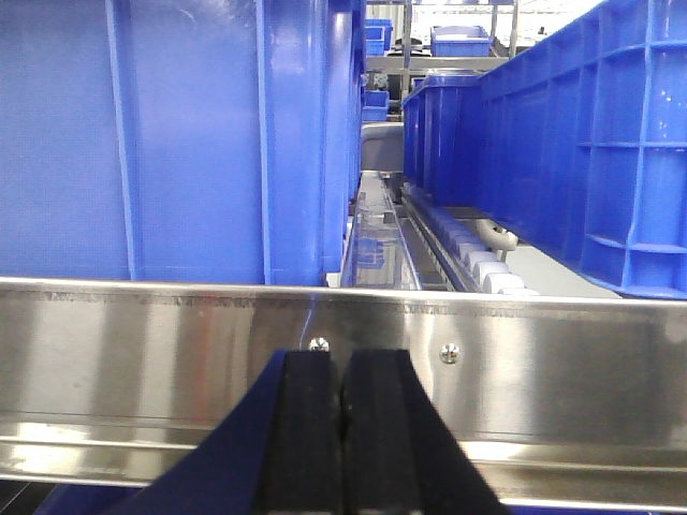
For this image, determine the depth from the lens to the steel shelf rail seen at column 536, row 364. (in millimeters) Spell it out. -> Two hundred thirty-nine millimetres.
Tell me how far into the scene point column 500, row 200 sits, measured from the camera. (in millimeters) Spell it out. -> Five hundred fifty-three millimetres.
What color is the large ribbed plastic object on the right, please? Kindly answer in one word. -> Blue
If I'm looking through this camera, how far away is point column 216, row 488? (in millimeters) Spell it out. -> Sixty-eight millimetres.
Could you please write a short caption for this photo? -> Blue plastic containers on a metal rack
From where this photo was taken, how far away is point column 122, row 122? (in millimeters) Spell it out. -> Two hundred forty-nine millimetres.
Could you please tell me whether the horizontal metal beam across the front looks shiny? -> Yes, the metal beam has a shiny surface.
